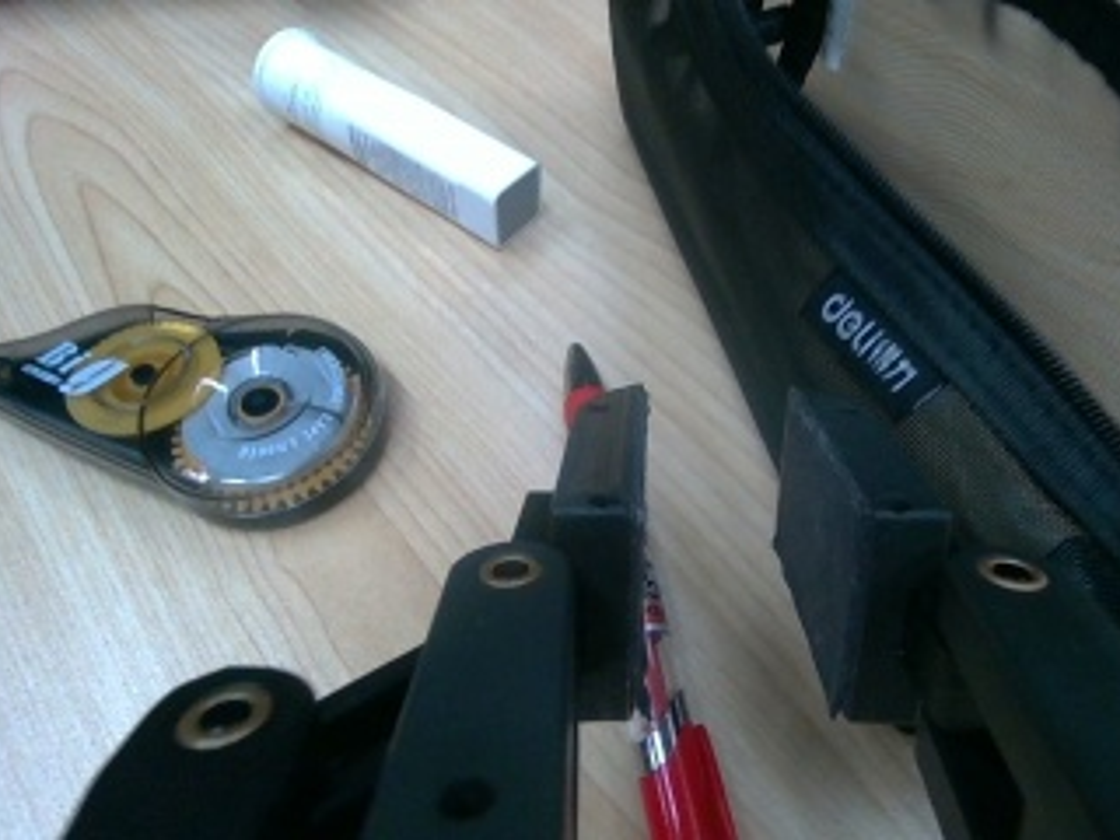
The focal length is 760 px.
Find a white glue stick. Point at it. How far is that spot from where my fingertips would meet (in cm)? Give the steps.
Where the fingertips would meet: pixel (699, 463), depth ≈ 11.2 cm
White glue stick: pixel (397, 134), depth ≈ 20.5 cm
Forward = object depth − fingertip depth = 20.5 − 11.2 = 9.3 cm
Right of the fingertips ≈ -7.4 cm
Down from the fingertips ≈ -8.3 cm
Distance = √(forward² + right² + down²) = √(9.3² + (-7.4)² + (-8.3)²) = 14.5 cm
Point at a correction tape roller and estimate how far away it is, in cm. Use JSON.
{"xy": [229, 411], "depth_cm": 15.8}
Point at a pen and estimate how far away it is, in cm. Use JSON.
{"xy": [680, 775], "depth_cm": 13.0}
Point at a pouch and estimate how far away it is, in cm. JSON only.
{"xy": [1023, 264], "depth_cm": 22.3}
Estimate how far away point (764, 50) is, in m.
0.124
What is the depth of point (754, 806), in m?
0.135
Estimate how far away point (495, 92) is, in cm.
25.2
